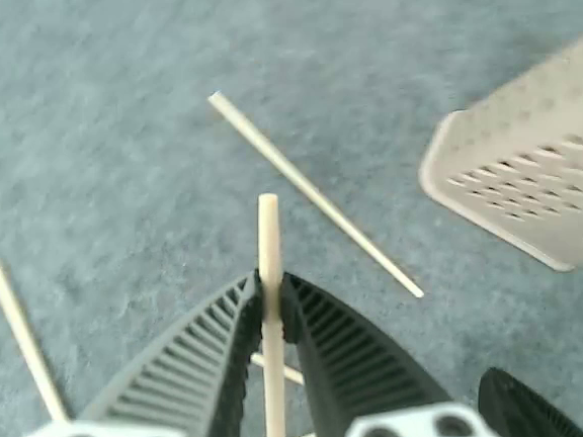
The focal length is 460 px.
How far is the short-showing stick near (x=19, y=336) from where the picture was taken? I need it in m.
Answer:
The short-showing stick near (x=19, y=336) sits 0.256 metres from the camera.
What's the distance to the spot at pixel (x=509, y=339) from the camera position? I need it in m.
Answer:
The depth of the spot at pixel (x=509, y=339) is 0.331 metres.
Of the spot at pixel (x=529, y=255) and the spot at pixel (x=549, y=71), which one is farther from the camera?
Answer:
Between the spot at pixel (x=549, y=71) and the spot at pixel (x=529, y=255), the one lying at greater depth is the spot at pixel (x=529, y=255).
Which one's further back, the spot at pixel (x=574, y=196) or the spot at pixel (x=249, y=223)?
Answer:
Ranking the spot at pixel (x=574, y=196) and the spot at pixel (x=249, y=223) by depth, the farther comes out as the spot at pixel (x=249, y=223).
